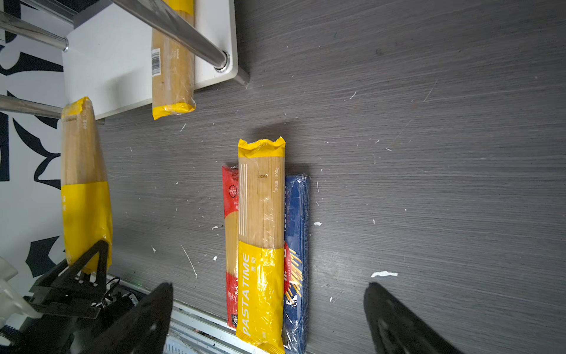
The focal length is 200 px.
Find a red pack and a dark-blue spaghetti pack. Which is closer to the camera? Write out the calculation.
Red pack: pixel (228, 171), depth ≈ 37.2 cm
Dark-blue spaghetti pack: pixel (297, 182), depth ≈ 30.8 cm
Comparison: 30.8 < 37.2
Answer: dark-blue spaghetti pack
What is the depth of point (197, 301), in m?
0.450
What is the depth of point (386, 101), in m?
0.281
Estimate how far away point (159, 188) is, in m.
0.489
